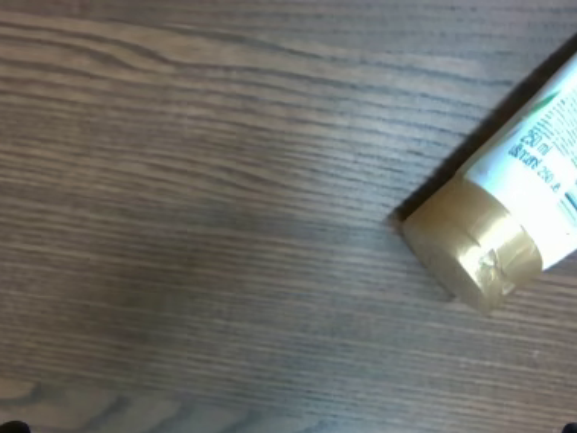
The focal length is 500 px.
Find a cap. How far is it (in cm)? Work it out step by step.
Location: (469, 241)
Opposite edges: (431, 197), (512, 290)
Apparent size = √((512 - 431)² + (290 - 197)²) = 123 px
Physical size ≈ 4.5 cm
Distance from the camera = focal length × physical size / apparent size = 500 × 4.5 / 123 = 18.3 cm
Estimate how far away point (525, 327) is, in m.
0.222
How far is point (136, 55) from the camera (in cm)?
20.8
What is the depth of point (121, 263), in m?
0.222
